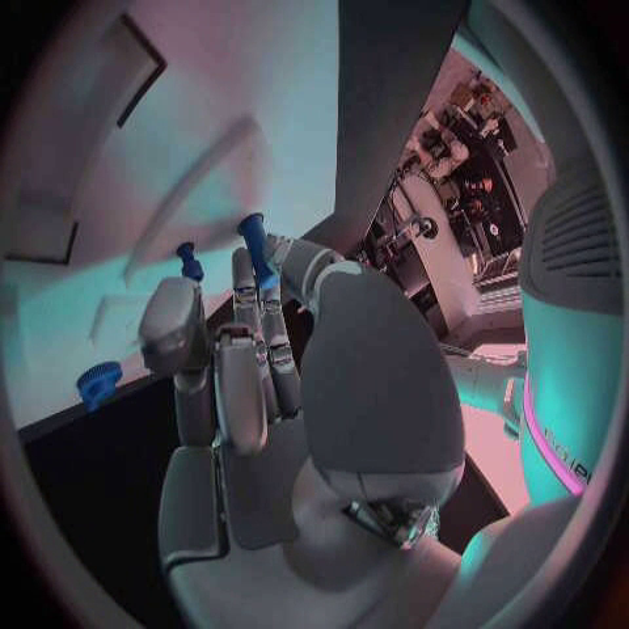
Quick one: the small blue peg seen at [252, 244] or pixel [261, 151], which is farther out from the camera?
the small blue peg seen at [252, 244]
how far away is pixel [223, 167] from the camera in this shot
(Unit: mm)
71 mm
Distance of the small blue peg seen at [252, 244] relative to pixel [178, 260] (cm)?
5.2 cm
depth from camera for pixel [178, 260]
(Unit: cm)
9.8 cm
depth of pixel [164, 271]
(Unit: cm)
9.5 cm
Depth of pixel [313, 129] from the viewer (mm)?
87 mm
